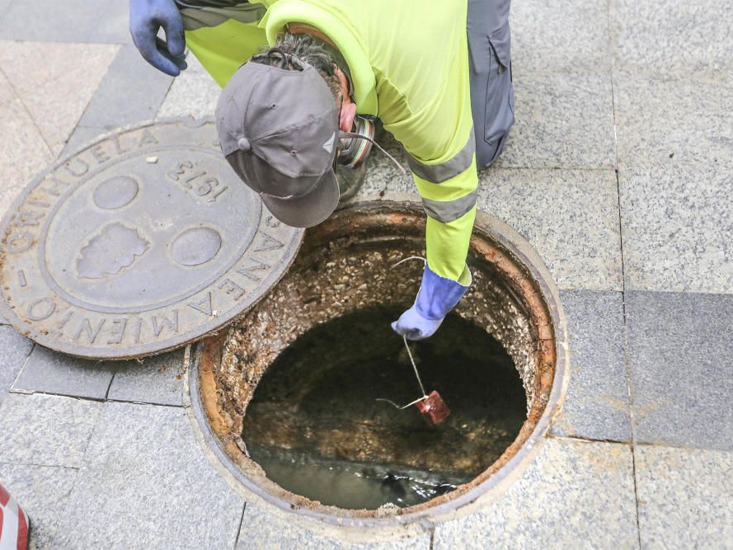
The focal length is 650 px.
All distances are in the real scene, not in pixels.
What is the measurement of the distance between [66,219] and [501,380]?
254 centimetres

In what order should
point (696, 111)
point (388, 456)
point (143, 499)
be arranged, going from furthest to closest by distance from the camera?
1. point (388, 456)
2. point (696, 111)
3. point (143, 499)

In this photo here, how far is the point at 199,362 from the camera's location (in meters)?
2.81

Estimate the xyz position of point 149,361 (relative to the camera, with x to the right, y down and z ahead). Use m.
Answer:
(-0.94, 0.37, 2.82)

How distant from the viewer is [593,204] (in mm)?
2999

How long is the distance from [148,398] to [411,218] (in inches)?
57.2

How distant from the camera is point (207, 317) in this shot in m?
2.81

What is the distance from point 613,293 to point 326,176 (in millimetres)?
1344

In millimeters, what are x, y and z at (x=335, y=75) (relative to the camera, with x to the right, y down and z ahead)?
(-97, -620, 2021)

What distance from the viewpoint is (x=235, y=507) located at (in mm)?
2416

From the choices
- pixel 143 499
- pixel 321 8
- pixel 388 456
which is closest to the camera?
pixel 321 8

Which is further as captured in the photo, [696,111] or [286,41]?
[696,111]

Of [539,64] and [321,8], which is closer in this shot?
[321,8]

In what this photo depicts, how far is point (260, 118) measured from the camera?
193 cm

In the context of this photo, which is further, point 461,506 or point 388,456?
point 388,456

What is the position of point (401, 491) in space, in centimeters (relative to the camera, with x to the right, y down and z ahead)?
(20, 124, 371)

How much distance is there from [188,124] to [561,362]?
2301 millimetres

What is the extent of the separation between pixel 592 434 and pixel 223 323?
5.07 feet

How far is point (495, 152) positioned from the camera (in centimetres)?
318

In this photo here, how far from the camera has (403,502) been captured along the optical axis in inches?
144

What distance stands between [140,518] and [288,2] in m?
1.89

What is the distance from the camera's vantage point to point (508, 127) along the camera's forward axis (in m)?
3.18

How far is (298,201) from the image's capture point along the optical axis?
224 centimetres
